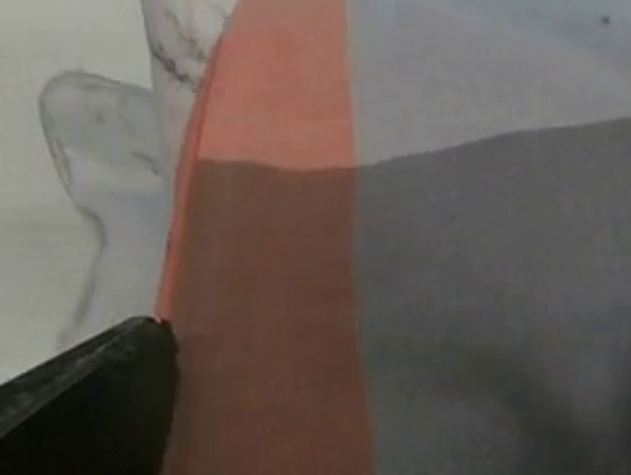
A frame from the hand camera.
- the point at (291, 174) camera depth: 0.173 m
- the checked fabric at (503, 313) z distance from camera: 0.155 m
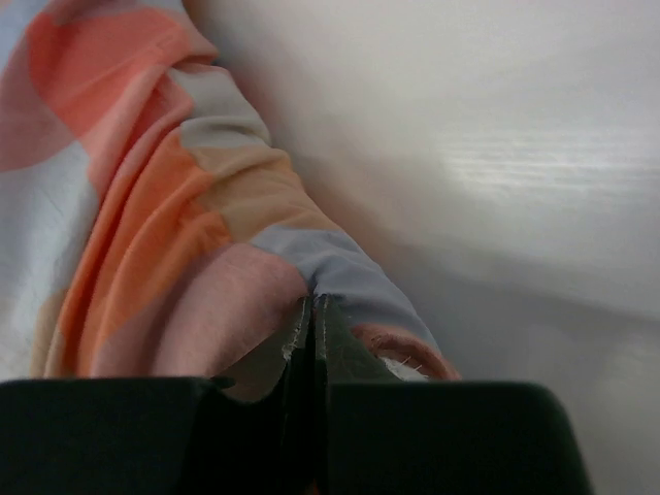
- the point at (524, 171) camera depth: 0.183 m
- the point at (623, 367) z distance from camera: 0.160 m
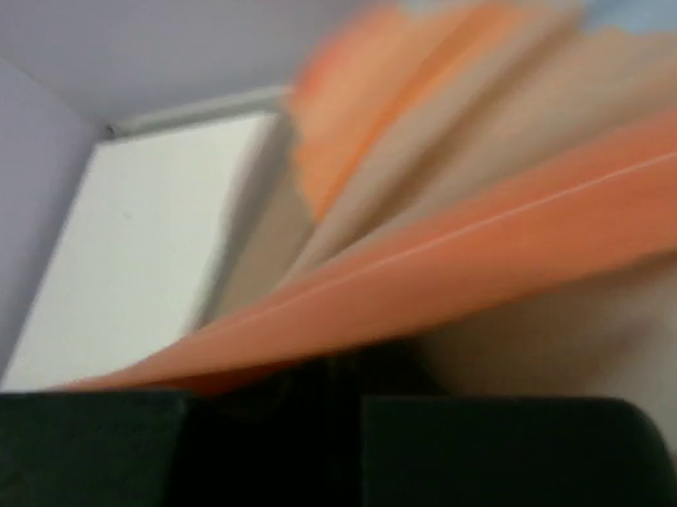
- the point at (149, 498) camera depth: 0.031 m
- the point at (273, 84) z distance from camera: 0.616 m
